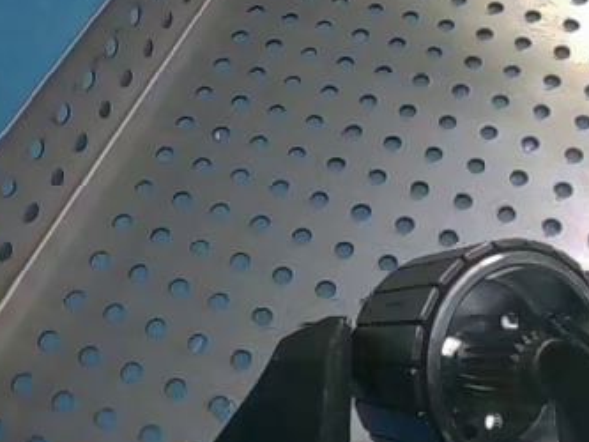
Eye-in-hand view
1. How far is point (407, 179) from me, looking through this camera, in cm?
23
2. Need to know the nearer one: point (0, 43) or point (497, 292).
point (497, 292)
3. Say how far point (497, 292) is from point (407, 179). Report lengths in cm.
14
4. What's the spatial distance between point (101, 13) and point (0, 43), in cm?
8
5. What's the camera's distance to point (427, 46), in cm?
26
